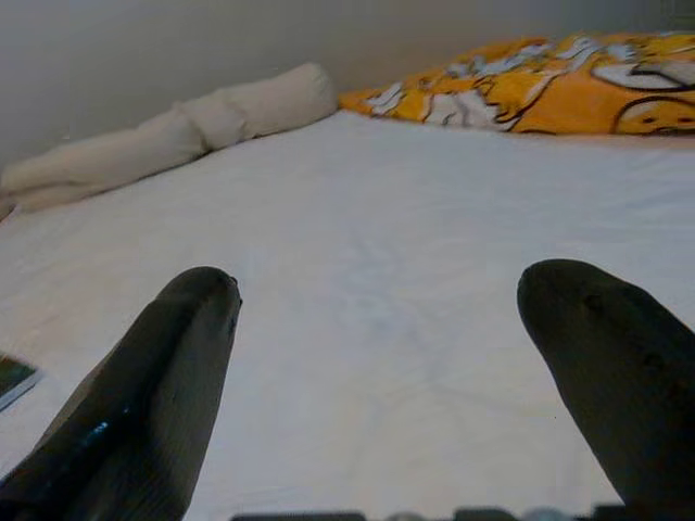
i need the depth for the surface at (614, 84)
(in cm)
53.5

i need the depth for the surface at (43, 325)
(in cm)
51.3

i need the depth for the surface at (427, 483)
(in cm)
23.6

